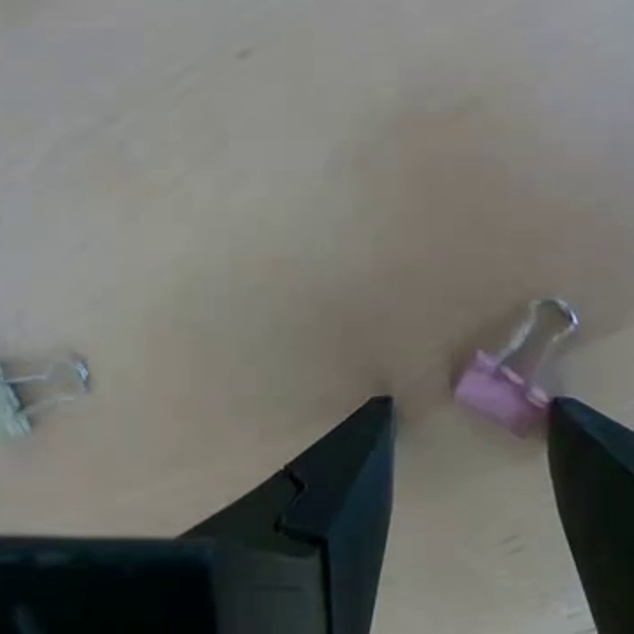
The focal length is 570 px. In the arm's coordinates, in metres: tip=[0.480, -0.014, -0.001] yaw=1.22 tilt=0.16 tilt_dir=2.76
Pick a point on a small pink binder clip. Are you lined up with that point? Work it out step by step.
Small pink binder clip: at (504, 374)
Where the gripper would land: (454, 418)
Error right in the picture ≈ 0.010 m
Error up in the picture ≈ 0.009 m
Picture right, in the arm's axes = (cos(yaw), sin(yaw)) = (cos(1.22), sin(1.22)) = (0.344, 0.939)
Picture up, in the arm's axes = (-sin(yaw), cos(yaw)) = (-0.939, 0.344)
Move = error right × picture right + error up × picture up = 0.010 × (0.344, 0.939) + 0.009 × (-0.939, 0.344) = (-0.005, 0.012) m
Goal = tip + move = (0.480, -0.014) + (-0.005, 0.012) = (0.475, -0.002) m
Length of the move = √((-0.005)² + 0.012²) = 0.013 m
Lined up (within 0.02 m)? 0.013 < 0.02, so yes
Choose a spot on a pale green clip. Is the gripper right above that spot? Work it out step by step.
Pale green clip: at (9, 395)
Where the gripper would land: (454, 418)
Error right in the picture ≈ -0.088 m
Error up in the picture ≈ 0.005 m
Picture right, in the arm's axes = (cos(yaw), sin(yaw)) = (cos(1.22), sin(1.22)) = (0.344, 0.939)
Picture up, in the arm's axes = (-sin(yaw), cos(yaw)) = (-0.939, 0.344)
Move = error right × picture right + error up × picture up = -0.088 × (0.344, 0.939) + 0.005 × (-0.939, 0.344) = (-0.035, -0.081) m
Goal = tip + move = (0.480, -0.014) + (-0.035, -0.081) = (0.445, -0.095) m
Length of the move = √((-0.035)² + (-0.081)²) = 0.088 m
Lined up (within 0.02 m)? 0.088 ≥ 0.02, so no
